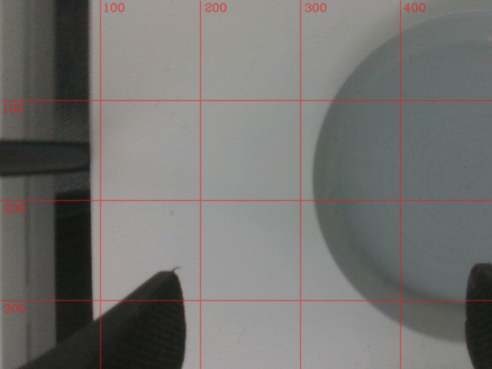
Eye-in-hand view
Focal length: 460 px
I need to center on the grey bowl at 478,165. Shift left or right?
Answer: I'd say right.
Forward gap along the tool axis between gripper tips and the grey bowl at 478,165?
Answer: Roughly 6.0 inches ahead of the tips.
